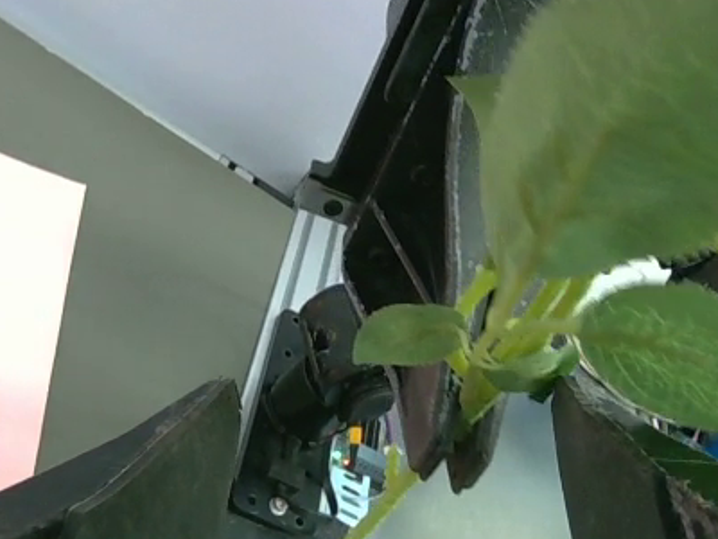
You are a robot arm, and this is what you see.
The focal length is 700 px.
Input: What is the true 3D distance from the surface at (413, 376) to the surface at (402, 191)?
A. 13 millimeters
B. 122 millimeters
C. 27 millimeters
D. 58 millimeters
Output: D.
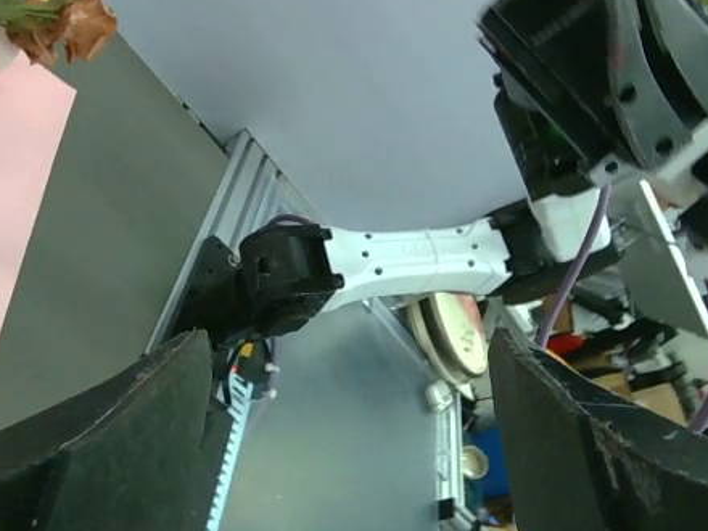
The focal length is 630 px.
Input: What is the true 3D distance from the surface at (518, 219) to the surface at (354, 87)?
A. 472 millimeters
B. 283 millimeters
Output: B.
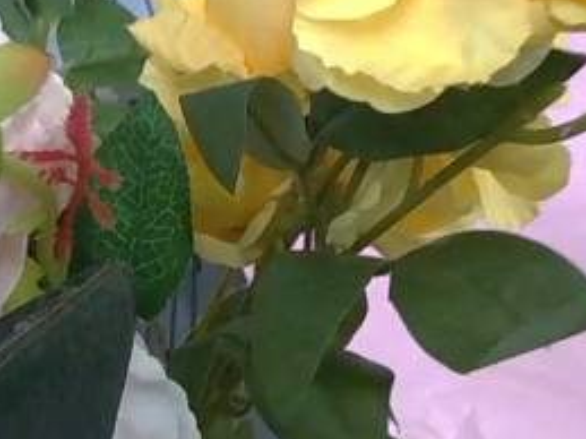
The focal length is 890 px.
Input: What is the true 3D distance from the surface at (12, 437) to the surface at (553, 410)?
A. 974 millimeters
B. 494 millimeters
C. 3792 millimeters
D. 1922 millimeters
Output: B.
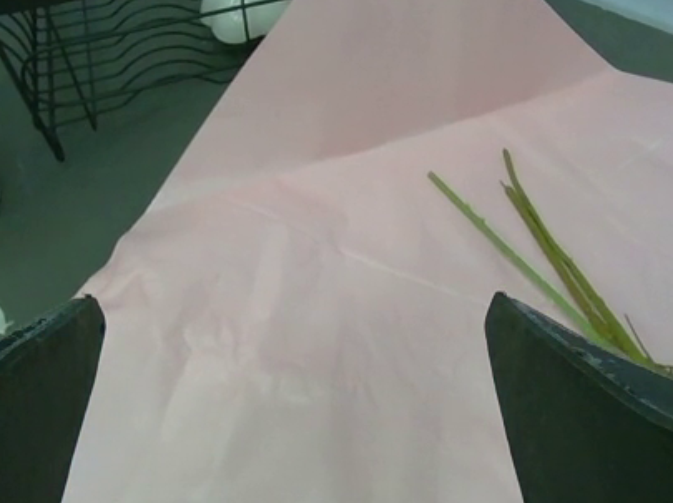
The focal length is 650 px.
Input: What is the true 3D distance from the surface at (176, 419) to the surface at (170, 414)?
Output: 5 millimeters
